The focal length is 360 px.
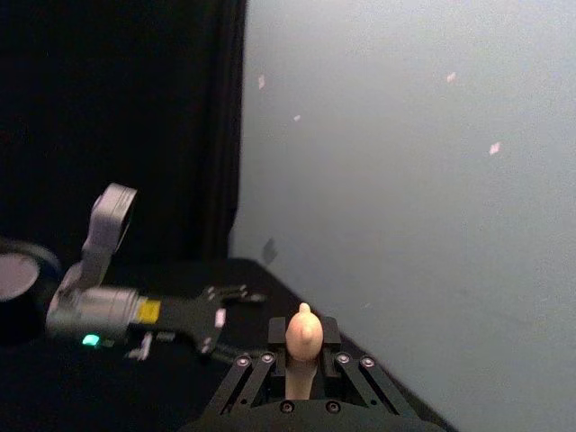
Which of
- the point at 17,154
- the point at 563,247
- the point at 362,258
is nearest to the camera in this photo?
the point at 563,247

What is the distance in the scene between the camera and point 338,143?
25.56 inches

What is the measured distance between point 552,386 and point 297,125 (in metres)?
0.599

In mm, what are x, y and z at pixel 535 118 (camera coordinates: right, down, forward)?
(268, -106, 379)

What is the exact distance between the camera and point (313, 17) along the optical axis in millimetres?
704

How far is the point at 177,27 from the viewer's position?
89.8 centimetres

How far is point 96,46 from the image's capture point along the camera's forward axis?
82.6 centimetres

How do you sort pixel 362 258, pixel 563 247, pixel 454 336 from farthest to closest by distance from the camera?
pixel 362 258, pixel 454 336, pixel 563 247

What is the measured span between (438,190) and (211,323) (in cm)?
34.0

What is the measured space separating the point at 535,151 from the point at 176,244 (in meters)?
0.889

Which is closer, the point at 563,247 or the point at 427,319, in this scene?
the point at 563,247

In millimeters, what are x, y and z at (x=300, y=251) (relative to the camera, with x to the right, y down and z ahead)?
(30, 76, 764)

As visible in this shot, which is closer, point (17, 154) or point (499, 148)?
point (499, 148)

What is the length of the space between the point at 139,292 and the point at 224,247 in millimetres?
389

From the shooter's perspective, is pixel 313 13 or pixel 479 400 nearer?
pixel 479 400

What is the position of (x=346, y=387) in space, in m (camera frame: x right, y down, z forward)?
(0.022, 0.062, 0.127)

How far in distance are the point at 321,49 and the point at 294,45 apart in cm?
10.4

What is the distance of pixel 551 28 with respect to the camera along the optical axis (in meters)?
0.364

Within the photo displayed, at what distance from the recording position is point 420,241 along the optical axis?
0.505m

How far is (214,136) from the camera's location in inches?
38.30

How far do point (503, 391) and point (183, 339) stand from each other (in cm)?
37.5

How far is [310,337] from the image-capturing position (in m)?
0.140

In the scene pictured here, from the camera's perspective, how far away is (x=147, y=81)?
2.925 feet
